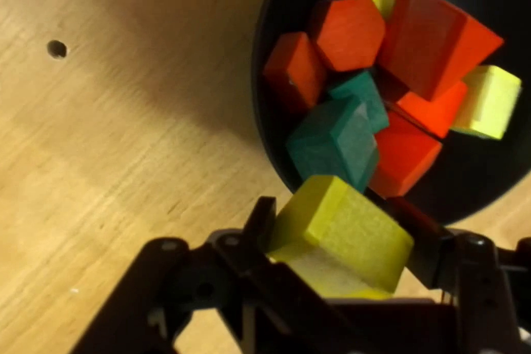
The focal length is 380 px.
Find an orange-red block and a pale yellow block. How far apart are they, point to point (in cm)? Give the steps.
Orange-red block: pixel (350, 35), depth ≈ 19.2 cm
Pale yellow block: pixel (488, 103), depth ≈ 20.0 cm
Offset across the image ≈ 8.2 cm
Depth offset = 20.0 - 19.2 = 0.8 cm
Straight-line distance = sqrt(offset across the image^2 + depth offset^2) = sqrt(8.2^2 + 0.8^2) = 8.2 cm
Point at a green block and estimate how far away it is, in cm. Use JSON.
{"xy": [329, 139], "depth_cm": 17.0}
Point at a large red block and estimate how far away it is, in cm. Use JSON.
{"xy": [416, 47], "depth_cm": 18.1}
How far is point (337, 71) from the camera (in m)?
0.201
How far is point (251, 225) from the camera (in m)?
0.138
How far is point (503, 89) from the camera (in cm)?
20.0
